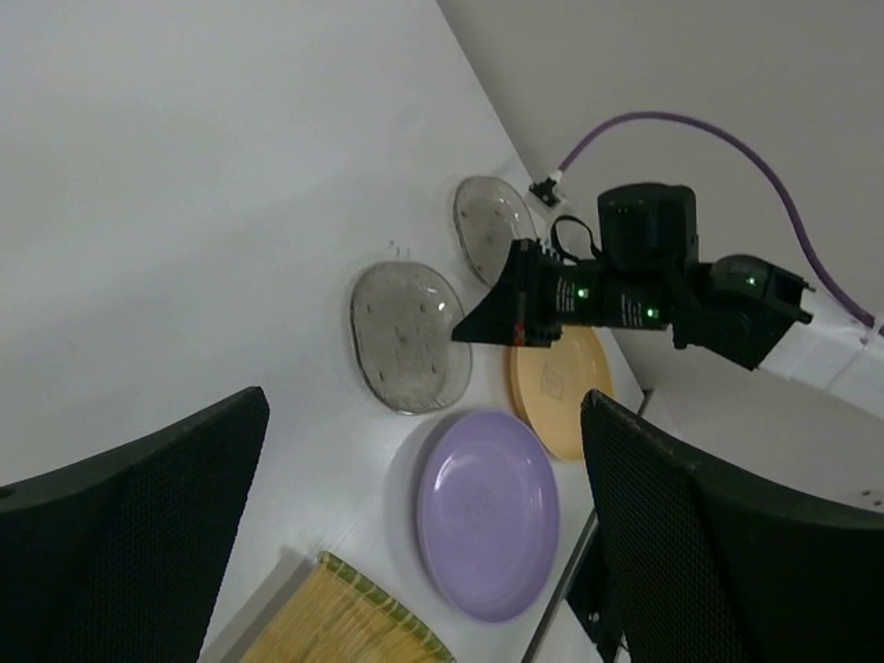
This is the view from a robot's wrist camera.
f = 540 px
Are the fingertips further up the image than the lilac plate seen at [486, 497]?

yes

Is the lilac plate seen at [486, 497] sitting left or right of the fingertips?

right

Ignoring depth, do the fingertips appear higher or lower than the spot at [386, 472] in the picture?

higher

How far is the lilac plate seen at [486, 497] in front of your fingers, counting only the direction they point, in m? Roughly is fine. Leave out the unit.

0.14

